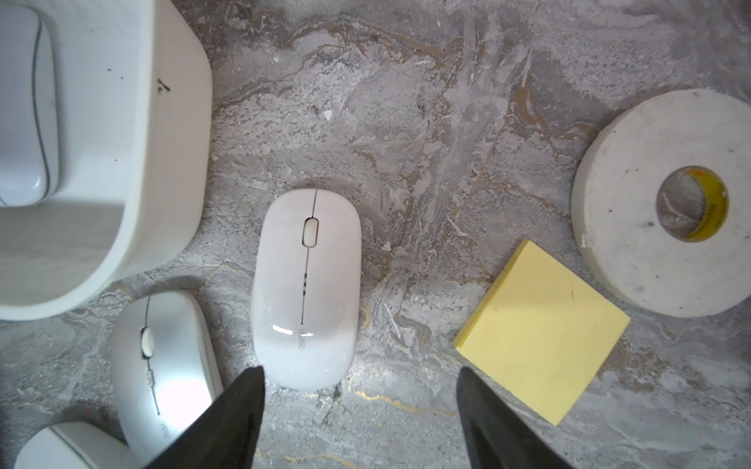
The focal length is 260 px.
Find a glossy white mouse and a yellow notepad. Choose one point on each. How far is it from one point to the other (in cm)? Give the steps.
Glossy white mouse: pixel (165, 375), depth ≈ 14.7 cm
Yellow notepad: pixel (541, 333), depth ≈ 15.8 cm
Offset across the image ≈ 21.9 cm
Depth offset = 15.8 - 14.7 = 1.1 cm
Straight-line distance = sqrt(offset across the image^2 + depth offset^2) = sqrt(21.9^2 + 1.1^2) = 21.9 cm
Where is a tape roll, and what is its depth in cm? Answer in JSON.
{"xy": [624, 174], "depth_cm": 15.4}
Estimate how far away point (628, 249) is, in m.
0.155
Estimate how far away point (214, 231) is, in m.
0.170
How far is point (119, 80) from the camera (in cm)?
16.6
